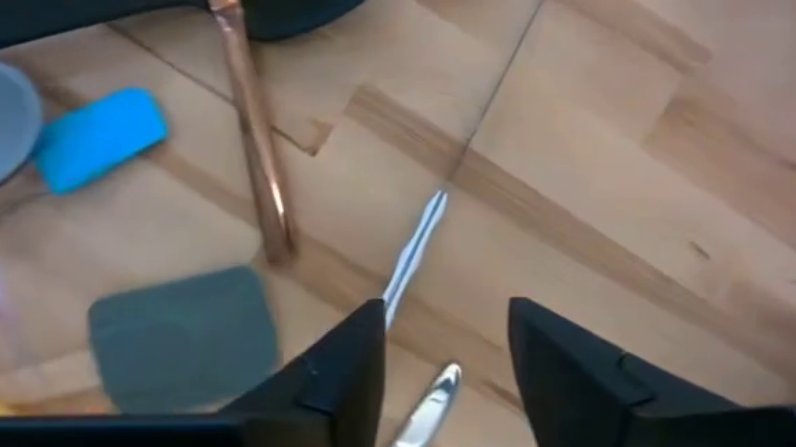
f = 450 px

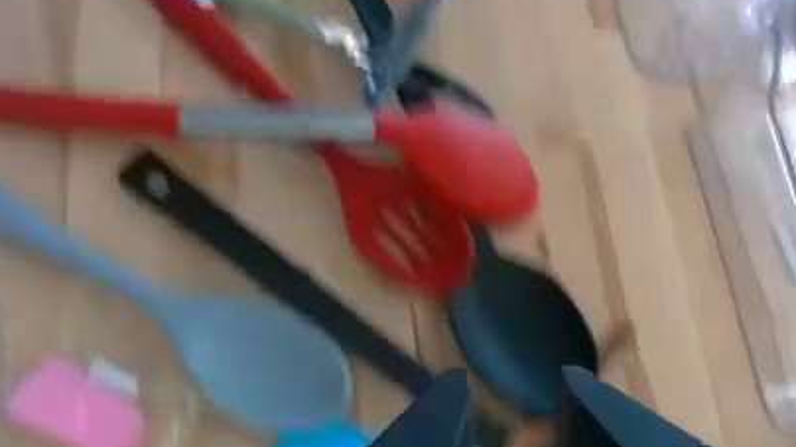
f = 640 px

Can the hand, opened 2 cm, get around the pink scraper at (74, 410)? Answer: no
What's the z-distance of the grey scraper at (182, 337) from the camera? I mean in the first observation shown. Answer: approximately 20.7 cm
